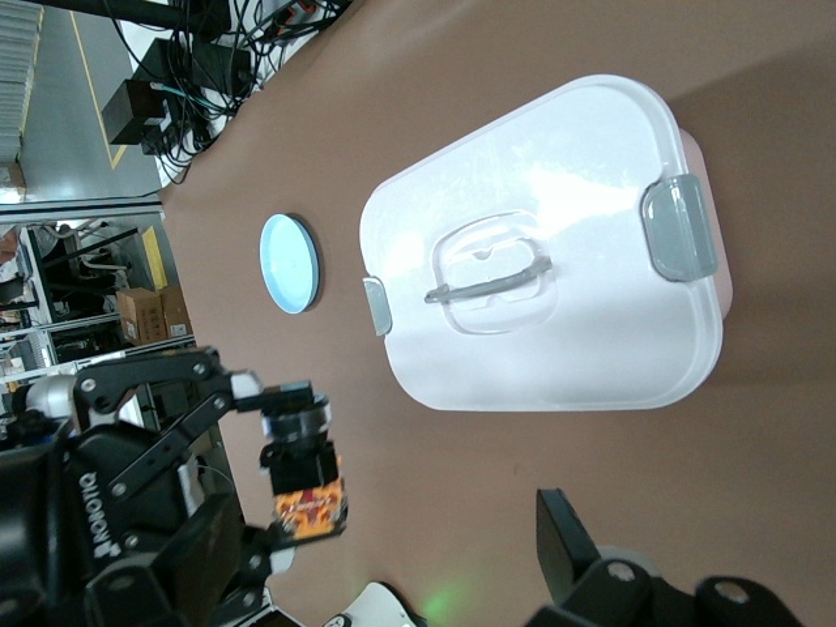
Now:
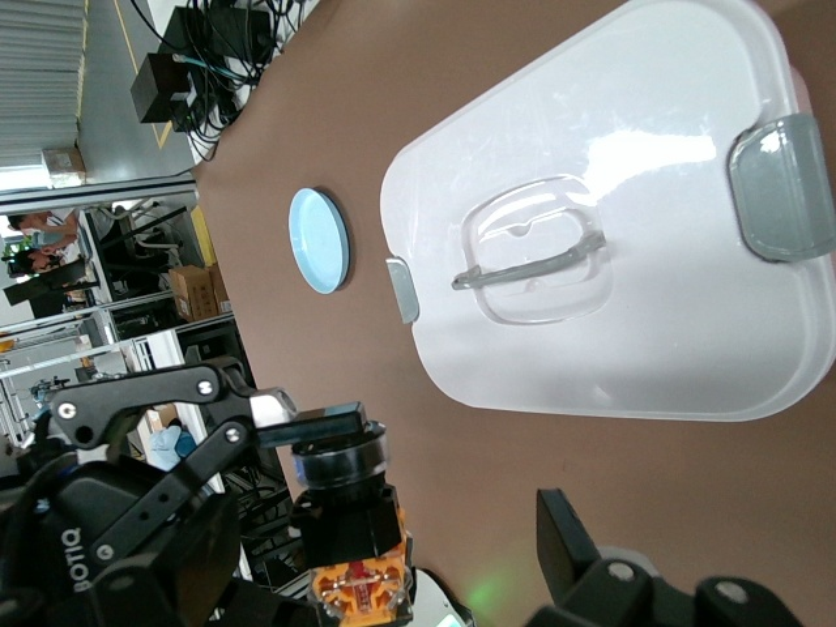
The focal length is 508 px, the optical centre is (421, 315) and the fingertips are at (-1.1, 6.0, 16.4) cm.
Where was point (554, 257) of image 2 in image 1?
[511, 276]
